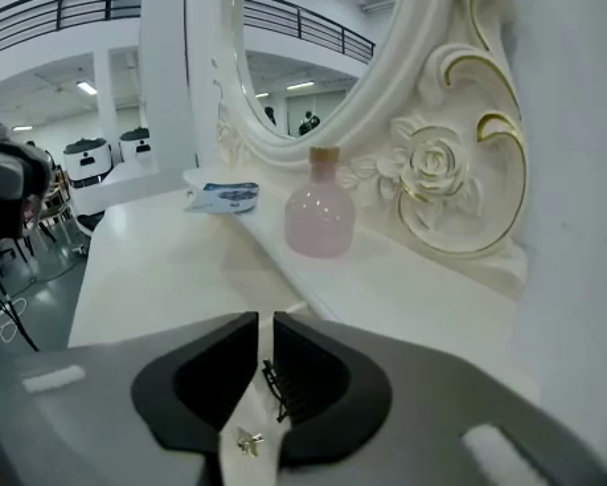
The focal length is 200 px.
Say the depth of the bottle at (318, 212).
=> The depth is 0.195 m.
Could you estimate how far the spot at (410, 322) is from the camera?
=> 0.149 m or so.
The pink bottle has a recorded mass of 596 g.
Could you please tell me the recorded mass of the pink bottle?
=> 596 g
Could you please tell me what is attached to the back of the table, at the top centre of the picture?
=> It is a mirror in an ornate white frame.
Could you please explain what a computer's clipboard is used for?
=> It temporarily holds copied or cut data so that it can be pasted elsewhere.
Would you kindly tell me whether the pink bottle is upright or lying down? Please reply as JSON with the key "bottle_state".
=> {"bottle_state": "upright"}
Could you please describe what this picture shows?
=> A black gripper is held over a white dressing table with an ornate mirror and a few small items on it, in a large indoor room with a railed upper level.
